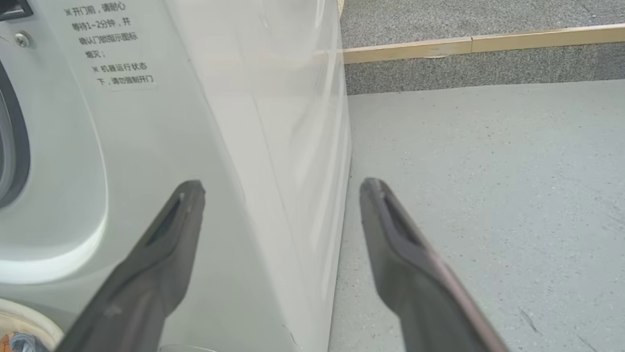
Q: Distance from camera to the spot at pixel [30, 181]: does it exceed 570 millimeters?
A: No
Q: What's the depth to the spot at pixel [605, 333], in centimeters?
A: Approximately 45.4 centimeters
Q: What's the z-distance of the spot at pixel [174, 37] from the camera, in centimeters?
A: Approximately 14.5 centimeters
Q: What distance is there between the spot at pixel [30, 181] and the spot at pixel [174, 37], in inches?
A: Approximately 7.7 inches
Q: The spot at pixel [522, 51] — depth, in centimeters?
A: Approximately 71.8 centimeters
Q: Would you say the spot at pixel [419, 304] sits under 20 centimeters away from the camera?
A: Yes
